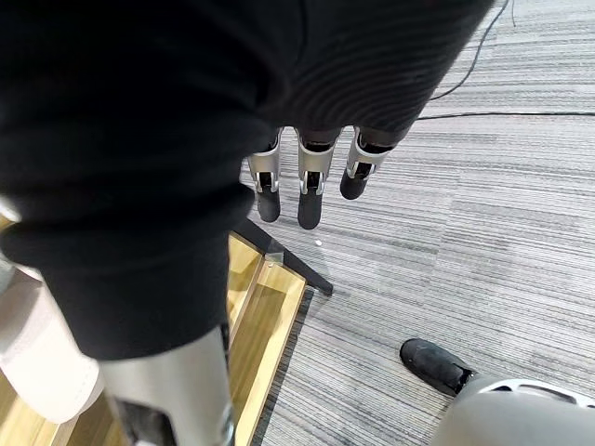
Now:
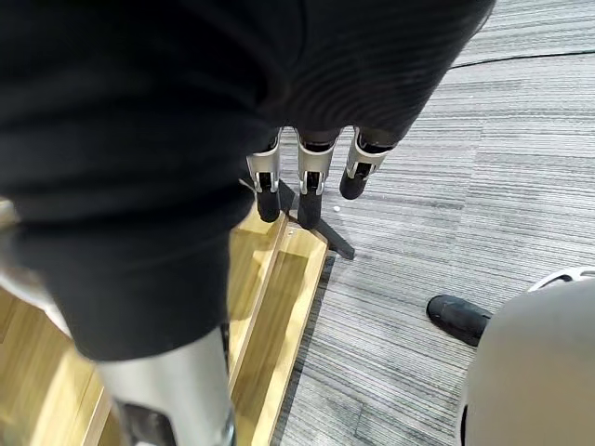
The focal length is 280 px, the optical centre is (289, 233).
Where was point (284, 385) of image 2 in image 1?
[254, 424]
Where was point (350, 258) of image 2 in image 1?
[329, 294]
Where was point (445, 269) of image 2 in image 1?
[419, 312]
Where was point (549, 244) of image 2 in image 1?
[518, 295]
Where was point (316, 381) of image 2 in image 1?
[287, 421]
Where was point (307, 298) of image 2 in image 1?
[282, 334]
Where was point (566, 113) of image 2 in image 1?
[537, 170]
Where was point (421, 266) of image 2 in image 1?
[396, 307]
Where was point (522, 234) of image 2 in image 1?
[493, 283]
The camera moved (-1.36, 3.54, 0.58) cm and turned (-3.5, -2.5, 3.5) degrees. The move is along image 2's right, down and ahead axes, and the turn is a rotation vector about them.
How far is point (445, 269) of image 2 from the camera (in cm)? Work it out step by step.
In image 1: (419, 312)
Lens distortion: small
Without the rotation = (419, 312) rotated by (3.5, 2.5, -3.5) degrees = (436, 287)
Disparity in y = 287 - 269 = 18 px
Pixels from centre = 287 - 233 = 54 px
Depth = (focal length × move down - pixels from centre × move ahead) / disparity = (280 × 3.54 - 54 × 0.58) / 18 = (991.2 - 31.32) / 18 = 959.88 / 18 = 53.3 cm
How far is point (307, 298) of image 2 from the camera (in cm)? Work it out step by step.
In image 1: (282, 334)
Lens distortion: small
Without the rotation = (282, 334) rotated by (3.5, 2.5, -3.5) degrees = (300, 315)
Disparity in y = 315 - 298 = 17 px
Pixels from centre = 315 - 233 = 82 px
Depth = (focal length × move down - pixels from centre × move ahead) / disparity = (280 × 3.54 - 82 × 0.58) / 17 = (991.2 - 47.56) / 17 = 943.64 / 17 = 55.5 cm
